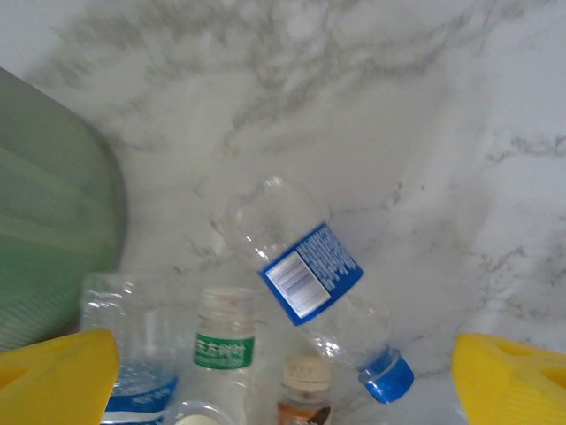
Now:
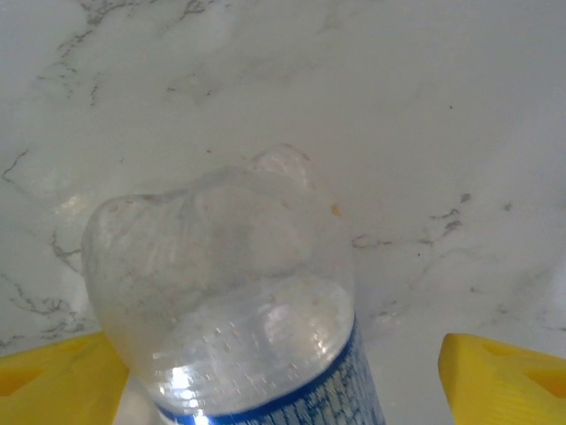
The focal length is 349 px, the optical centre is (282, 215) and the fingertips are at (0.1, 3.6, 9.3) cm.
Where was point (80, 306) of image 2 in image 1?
[218, 251]
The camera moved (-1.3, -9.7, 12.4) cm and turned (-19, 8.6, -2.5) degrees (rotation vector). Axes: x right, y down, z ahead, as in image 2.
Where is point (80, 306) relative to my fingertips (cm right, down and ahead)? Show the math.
In image 1: (218, 251)
Lens distortion: small
Without the rotation = (218, 251) rotated by (19, -8.6, 2.5) degrees = (160, 128)
Disparity in y = 128 - 306 = -178 px
Pixels from centre = 128 - 215 = -87 px
Depth = (focal length * move down - pixels from centre * move ahead) / disparity = (349 * (-9.7) - (-87) * 12.4) / (-178) = (-3385.3 - (-1078.8)) / (-178) = -2306.5 / (-178) = 13.0 cm
Right of the camera = (x - centre x) * depth / focal length = (80 - 282) * 13.0 / 349 = -7.5 cm
Down from the camera = (y - centre y) * depth / focal length = (306 - 215) * 13.0 / 349 = 3.4 cm
From the fingertips = (right, down, depth) - fingertips = (-7.5, 3.4, 13.0) - (0.1, 3.6, 9.3) = (-7.6, -0.2, 3.7) cm
Would the fingertips close on that exact spot? no
